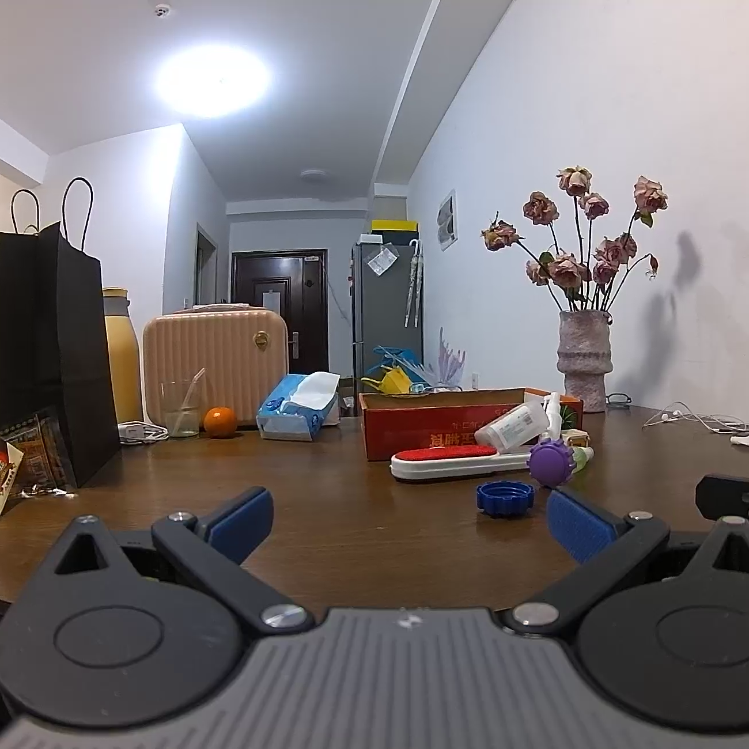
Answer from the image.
<question>After turning the image a quarter turn clockwise, would the blue lid sit below or above the tissue pack?</question>
<answer>Below</answer>
<question>Suppose you list the objects from nearest to farthest relative to the camera. Is the white bottle at x=514, y=428 listed later than the blue lid?</question>
<answer>Yes</answer>
<question>Is the pink case at x=215, y=362 lost if only the right half of the frame is kept?</question>
<answer>Yes</answer>
<question>A sideways reach starts at the tissue pack and ends at the white bottle at x=514, y=428. Which image direction is that, right or left?</question>
<answer>Right</answer>
<question>Which half of the frame is the worse place to drop a tool that must not touch the white bottle at x=514, y=428, left or right?</question>
<answer>Right</answer>
